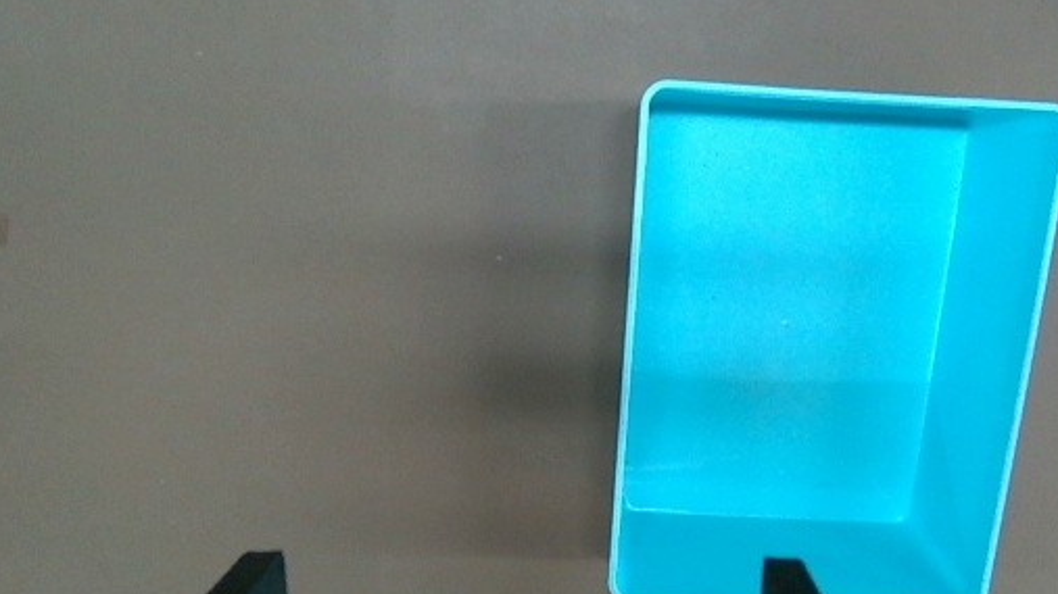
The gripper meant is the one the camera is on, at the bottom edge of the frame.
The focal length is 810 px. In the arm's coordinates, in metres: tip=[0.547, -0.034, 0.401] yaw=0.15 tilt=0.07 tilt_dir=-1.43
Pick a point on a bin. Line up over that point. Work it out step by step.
Bin: at (986, 344)
Spot straight below the gripper: (563, 262)
Offset right in the image: about 0.268 m
Offset up in the image: about -0.048 m
Image right, in the arm's axes = (cos(yaw), sin(yaw)) = (cos(0.15), sin(0.15)) = (0.989, 0.149)
Image up, in the arm's axes = (-sin(yaw), cos(yaw)) = (-0.149, 0.989)
Move = offset right * image right + offset up * image up = 0.268 * (0.989, 0.149) + (-0.048) * (-0.149, 0.989) = (0.272, -0.008) m
Goal = tip + move = (0.547, -0.034) + (0.272, -0.008) = (0.819, -0.042) m
Length of the move = sqrt(0.272^2 + (-0.008)^2) = 0.272 m
Lined up before moving (within 0.02 m)? 0.272 >= 0.02, so no
